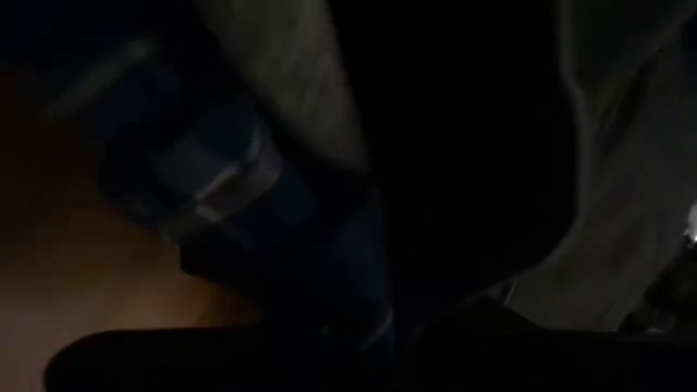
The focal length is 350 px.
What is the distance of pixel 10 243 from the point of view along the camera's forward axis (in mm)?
79

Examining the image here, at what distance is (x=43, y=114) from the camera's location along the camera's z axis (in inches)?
3.09

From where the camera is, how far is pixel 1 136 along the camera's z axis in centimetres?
7.4
